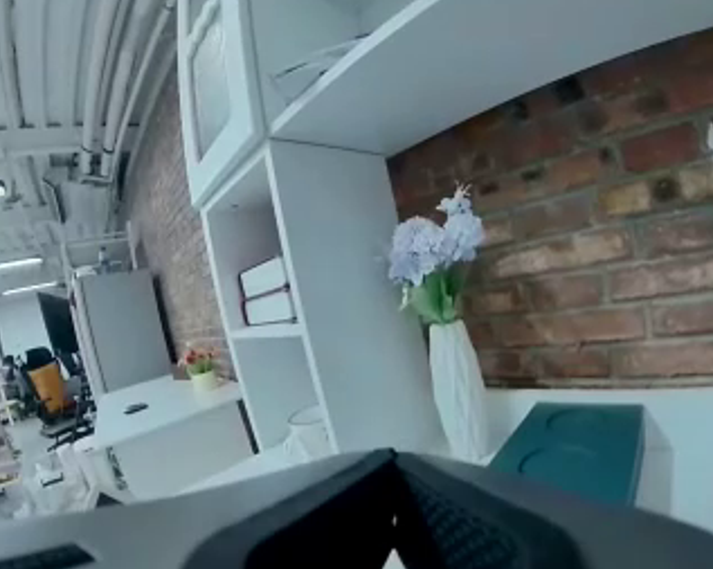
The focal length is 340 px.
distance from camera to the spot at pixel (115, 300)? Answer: 2124 mm.
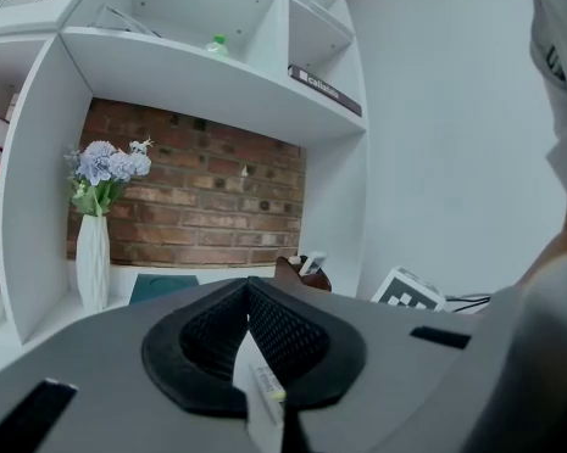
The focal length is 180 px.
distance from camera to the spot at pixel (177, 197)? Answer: 472 mm.
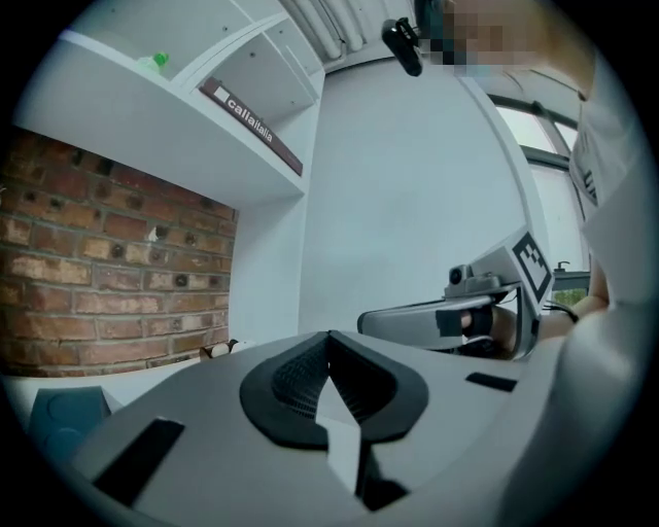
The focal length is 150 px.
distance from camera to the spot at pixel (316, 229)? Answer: 326 mm.
